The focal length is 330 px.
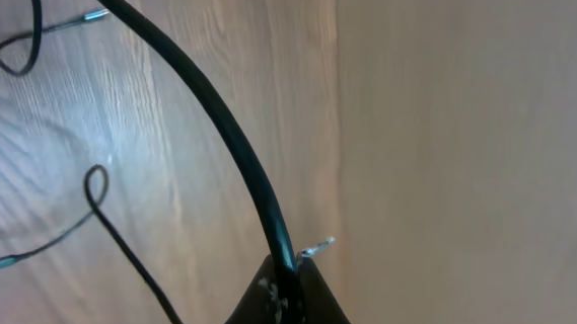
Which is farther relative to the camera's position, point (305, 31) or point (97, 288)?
point (305, 31)

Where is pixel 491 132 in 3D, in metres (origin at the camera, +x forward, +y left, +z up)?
(0.500, -0.313, 0.046)

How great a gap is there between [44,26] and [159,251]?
0.344 metres

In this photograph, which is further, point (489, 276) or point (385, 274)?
point (385, 274)

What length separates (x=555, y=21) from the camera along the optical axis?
15.98 inches

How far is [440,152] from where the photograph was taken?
1.876ft

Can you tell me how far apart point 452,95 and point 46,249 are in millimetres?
629

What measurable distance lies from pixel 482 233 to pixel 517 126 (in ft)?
0.632

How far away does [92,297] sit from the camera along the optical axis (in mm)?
478

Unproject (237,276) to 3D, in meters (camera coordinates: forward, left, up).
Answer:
(0.646, 0.099, -0.224)

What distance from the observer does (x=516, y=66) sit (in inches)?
17.71

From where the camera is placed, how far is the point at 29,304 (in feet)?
1.411

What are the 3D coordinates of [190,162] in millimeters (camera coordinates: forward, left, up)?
(526, 156, -1)

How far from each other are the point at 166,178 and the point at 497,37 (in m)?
0.528

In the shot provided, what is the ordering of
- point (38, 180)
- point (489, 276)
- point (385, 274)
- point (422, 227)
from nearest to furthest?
point (38, 180) < point (489, 276) < point (422, 227) < point (385, 274)

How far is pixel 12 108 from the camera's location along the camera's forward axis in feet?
1.220

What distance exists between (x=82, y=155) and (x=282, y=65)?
0.349m

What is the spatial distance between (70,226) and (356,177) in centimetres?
53.4

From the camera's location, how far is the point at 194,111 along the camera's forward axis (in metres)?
0.510

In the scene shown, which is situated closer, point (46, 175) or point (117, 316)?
point (46, 175)

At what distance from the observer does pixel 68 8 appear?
1.251 ft

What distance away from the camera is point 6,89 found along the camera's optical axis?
1.197 feet

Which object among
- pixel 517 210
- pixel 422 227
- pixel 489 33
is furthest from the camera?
pixel 422 227
